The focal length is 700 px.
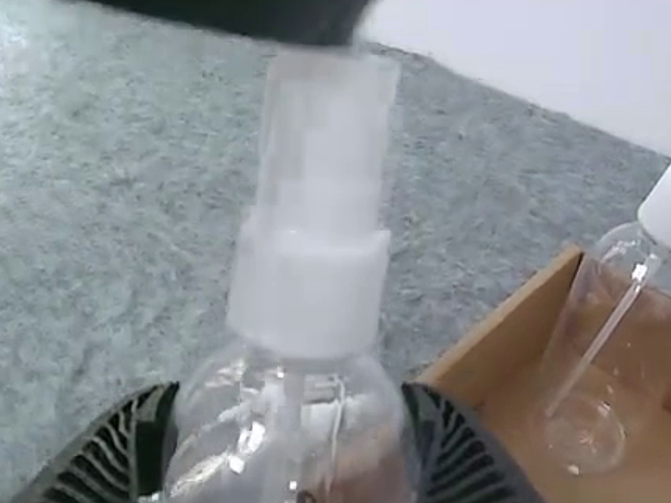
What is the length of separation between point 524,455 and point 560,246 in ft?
0.470

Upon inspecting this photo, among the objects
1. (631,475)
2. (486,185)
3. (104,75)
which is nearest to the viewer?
(631,475)

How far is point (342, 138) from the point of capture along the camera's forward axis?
103mm

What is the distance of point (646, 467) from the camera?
28.7cm

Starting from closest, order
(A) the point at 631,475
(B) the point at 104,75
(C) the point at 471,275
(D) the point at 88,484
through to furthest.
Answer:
1. (D) the point at 88,484
2. (A) the point at 631,475
3. (C) the point at 471,275
4. (B) the point at 104,75

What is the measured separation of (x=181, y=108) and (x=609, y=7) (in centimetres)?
28.2

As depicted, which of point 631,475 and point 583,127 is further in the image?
point 583,127

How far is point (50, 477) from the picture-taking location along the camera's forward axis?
0.305 feet

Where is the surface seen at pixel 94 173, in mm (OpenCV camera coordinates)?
(-140, -46, 409)

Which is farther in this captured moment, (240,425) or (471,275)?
(471,275)

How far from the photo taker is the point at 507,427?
294mm

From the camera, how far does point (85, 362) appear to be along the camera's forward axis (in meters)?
0.303

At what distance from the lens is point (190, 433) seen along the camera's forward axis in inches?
4.31

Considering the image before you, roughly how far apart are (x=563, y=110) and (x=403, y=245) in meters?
0.200

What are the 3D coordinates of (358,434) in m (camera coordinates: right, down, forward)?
(0.003, 0.027, 0.105)

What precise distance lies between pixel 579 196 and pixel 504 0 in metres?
0.158

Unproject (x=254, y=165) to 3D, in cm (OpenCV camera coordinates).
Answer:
(-4.9, -5.2, 42.6)

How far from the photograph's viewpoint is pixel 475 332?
10.18 inches

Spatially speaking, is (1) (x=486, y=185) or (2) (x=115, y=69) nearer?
(1) (x=486, y=185)

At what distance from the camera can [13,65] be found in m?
0.503

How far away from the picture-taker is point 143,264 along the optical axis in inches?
13.86

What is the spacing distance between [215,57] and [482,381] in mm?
349

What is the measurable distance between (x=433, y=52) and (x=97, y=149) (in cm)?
26.7
